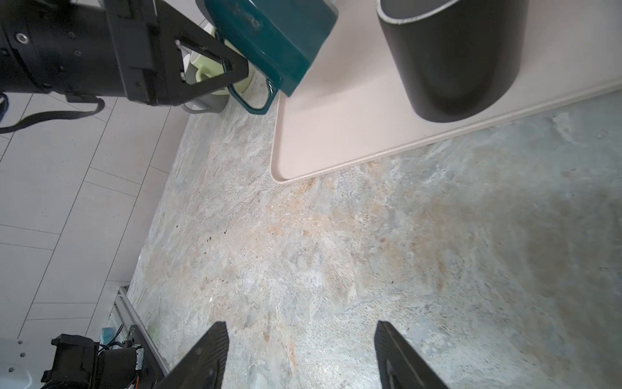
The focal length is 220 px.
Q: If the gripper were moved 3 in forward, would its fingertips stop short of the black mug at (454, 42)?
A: Yes
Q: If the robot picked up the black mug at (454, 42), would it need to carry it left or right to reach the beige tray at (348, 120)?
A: Left
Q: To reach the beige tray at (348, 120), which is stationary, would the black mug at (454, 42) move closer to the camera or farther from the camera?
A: Farther
